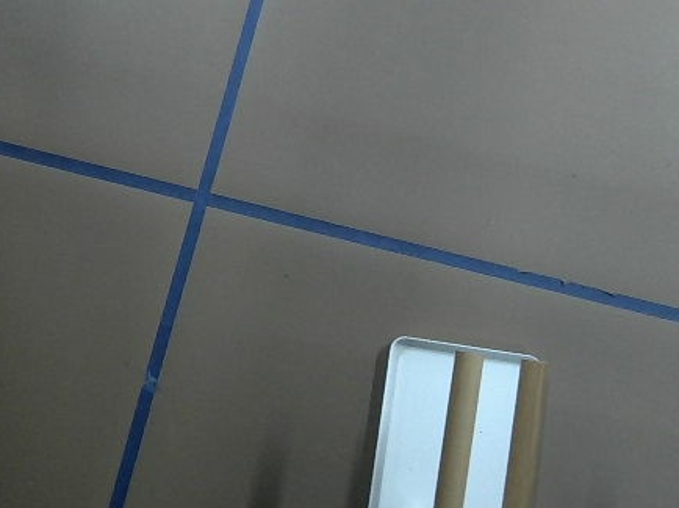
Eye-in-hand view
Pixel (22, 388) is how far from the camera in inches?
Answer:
Measured from the camera, pixel (22, 388) is 20.2 inches away.
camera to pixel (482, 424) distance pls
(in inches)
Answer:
The depth of pixel (482, 424) is 19.9 inches.
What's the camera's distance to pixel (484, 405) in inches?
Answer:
The camera is separated from pixel (484, 405) by 19.9 inches.
